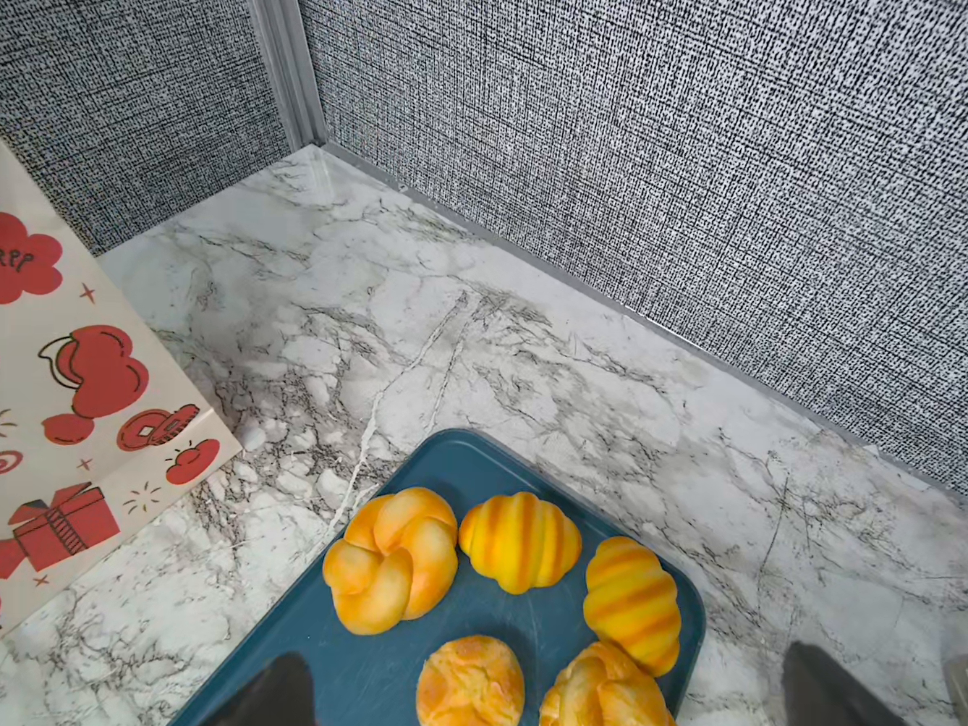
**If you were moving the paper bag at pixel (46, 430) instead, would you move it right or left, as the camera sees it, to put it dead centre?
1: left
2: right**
2

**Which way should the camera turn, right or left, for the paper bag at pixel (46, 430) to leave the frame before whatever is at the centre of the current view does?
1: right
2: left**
1

